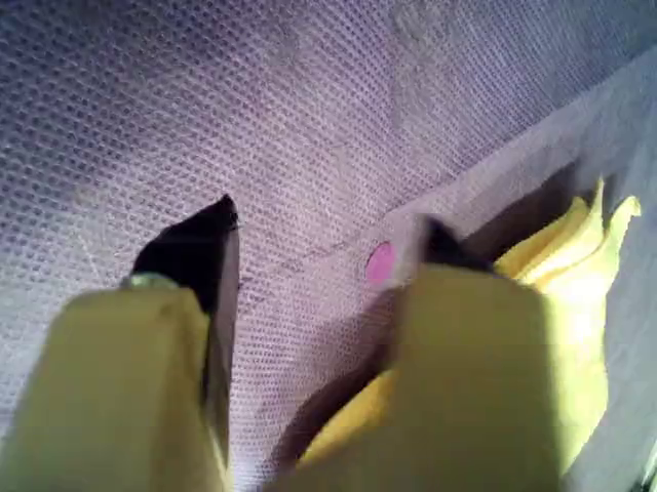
Question: Point column 63, row 178 — depth? Answer in centimeters.
Answer: 8.5

Question: Measure the straight-line distance from point column 54, row 281 to point column 63, row 178. Answer in centimeters.
Answer: 1.9

Question: What's the distance from my viewpoint to point column 54, row 281? Answer in centimeters.
Answer: 9.2

